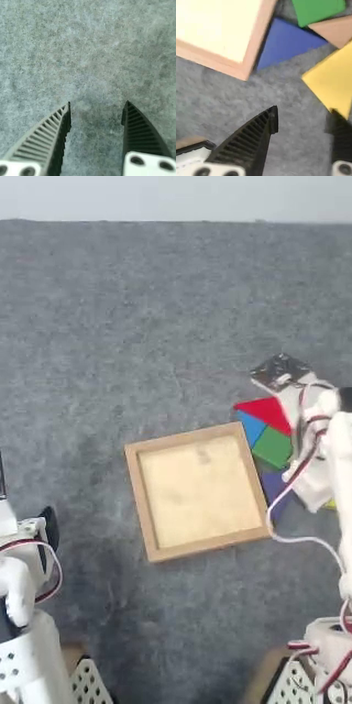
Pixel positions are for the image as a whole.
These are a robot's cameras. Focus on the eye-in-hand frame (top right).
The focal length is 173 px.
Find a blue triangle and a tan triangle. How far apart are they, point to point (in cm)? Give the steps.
Blue triangle: pixel (285, 42), depth ≈ 14.5 cm
Tan triangle: pixel (340, 26), depth ≈ 13.6 cm
Gap in the image plane ≈ 4.4 cm
Depth gap = 14.5 − 13.6 = 0.9 cm
Straight-line distance = √(gap in the image plane² + depth gap²) = √(4.4² + 0.9²) = 4.5 cm
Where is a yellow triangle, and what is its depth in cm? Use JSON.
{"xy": [338, 78], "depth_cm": 16.0}
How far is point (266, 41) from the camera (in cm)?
14.6
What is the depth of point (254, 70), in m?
0.165
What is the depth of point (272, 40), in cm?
14.5
